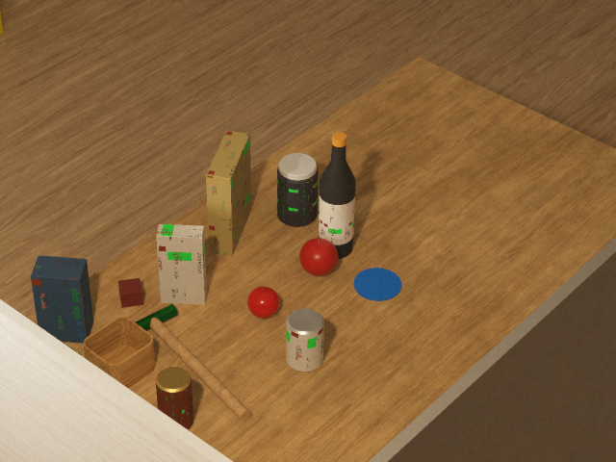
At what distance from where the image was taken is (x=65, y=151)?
449.4cm

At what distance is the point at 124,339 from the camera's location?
9.489 ft

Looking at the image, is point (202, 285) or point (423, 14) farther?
point (423, 14)

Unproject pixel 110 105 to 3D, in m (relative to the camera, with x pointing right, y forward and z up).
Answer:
(-0.644, 4.688, 0.409)

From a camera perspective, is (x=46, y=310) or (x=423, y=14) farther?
(x=423, y=14)

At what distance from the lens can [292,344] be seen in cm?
281.5

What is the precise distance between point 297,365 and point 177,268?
32.4cm

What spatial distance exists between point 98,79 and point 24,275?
987mm

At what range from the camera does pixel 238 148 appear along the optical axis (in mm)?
3061

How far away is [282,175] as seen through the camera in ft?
10.253

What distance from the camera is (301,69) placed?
486.3cm

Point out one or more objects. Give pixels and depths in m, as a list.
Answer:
- block (131, 293): 2.969 m
- hammer (192, 359): 2.842 m

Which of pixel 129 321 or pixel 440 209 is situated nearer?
pixel 129 321

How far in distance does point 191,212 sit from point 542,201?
31.41 inches

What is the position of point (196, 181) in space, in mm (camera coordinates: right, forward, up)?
(-339, 4388, 151)

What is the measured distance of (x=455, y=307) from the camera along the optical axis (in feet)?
9.860

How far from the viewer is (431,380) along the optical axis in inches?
111.91

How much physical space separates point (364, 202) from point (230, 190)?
0.394m
